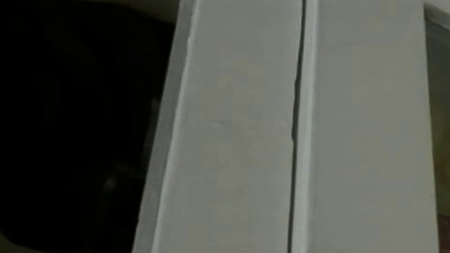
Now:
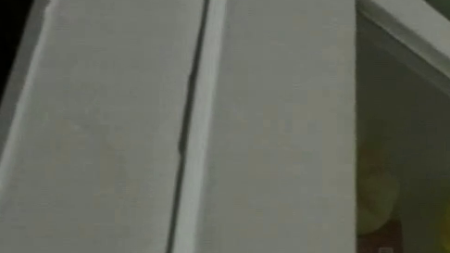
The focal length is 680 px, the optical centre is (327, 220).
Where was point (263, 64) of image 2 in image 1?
[351, 66]
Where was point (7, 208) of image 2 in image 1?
[176, 182]
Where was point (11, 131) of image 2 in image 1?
[173, 129]
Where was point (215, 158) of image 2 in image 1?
[319, 141]
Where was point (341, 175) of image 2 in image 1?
[420, 150]
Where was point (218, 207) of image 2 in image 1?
[323, 177]
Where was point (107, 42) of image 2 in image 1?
[233, 60]
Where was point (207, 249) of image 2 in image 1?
[318, 208]
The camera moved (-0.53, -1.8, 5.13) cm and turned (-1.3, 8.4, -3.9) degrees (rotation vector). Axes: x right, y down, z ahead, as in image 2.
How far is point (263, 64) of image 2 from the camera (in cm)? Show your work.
Match in image 1: (351, 66)
Lens distortion: small
Corrected for the turn = (351, 66) rotated by (1.3, -8.4, 3.9) degrees = (262, 48)
Parallax in y = 48 − 64 = -16 px
Pixels from centre = 48 − 220 = -172 px
Depth = (focal length × move down − pixels from centre × move ahead) ÷ parallax = (680 × (-1.8) − (-172) × 5.13) ÷ (-16) = (-1224 − (-882.36)) ÷ (-16) = -341.64 ÷ (-16) = 21.4 cm
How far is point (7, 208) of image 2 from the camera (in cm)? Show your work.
Match in image 1: (176, 182)
Lens distortion: small
Corrected for the turn = (176, 182) rotated by (1.3, -8.4, 3.9) degrees = (70, 150)
Parallax in x = 70 − 7 = 63 px
Pixels from centre = 70 − 327 = -257 px
Depth = (focal length × move right − pixels from centre × move ahead) ÷ parallax = (680 × (-0.53) − (-257) × 5.13) ÷ 63 = (-360.4 − (-1318.41)) ÷ 63 = 958.01 ÷ 63 = 15.2 cm
